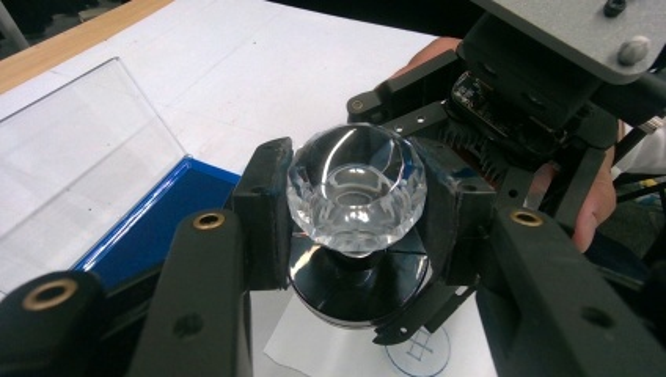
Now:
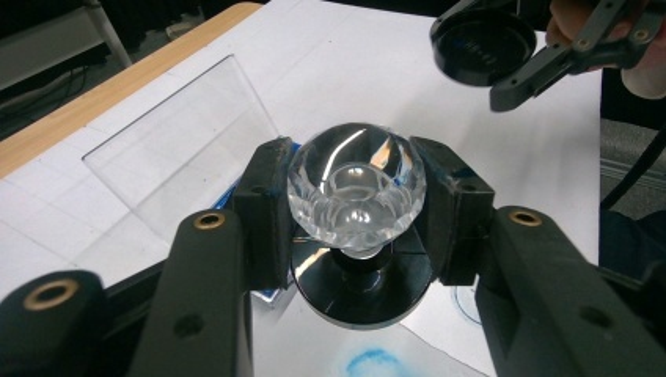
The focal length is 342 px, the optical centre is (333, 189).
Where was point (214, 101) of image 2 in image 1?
[94, 115]
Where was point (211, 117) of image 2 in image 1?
[90, 134]
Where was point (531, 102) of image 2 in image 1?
hidden
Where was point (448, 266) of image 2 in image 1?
on the gripper
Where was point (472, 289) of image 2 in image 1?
hidden
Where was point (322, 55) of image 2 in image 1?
[245, 58]
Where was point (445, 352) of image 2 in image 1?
out of view
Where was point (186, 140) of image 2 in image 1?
[53, 165]
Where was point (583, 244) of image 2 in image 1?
hidden
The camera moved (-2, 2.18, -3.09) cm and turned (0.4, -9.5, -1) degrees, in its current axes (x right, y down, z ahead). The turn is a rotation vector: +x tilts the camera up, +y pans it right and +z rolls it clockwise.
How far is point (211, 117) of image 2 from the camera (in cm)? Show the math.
Same point in image 1: (90, 134)
Lens distortion: small
With the camera's turn undone = (90, 134) rotated by (-0.4, 9.5, 1) degrees = (168, 138)
Parallax in x = 168 - 211 = -43 px
Pixels from centre = 168 - 333 = -165 px
Depth = (focal length × move right - pixels from centre × move ahead) / parallax = (342 × (-2) - (-165) × (-3.09)) / (-43) = (-684 - 509.85) / (-43) = -1193.85 / (-43) = 27.8 cm
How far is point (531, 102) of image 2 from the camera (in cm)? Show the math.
Same point in image 1: hidden, so can't triangulate
Depth by eye ≈ 36.4 cm
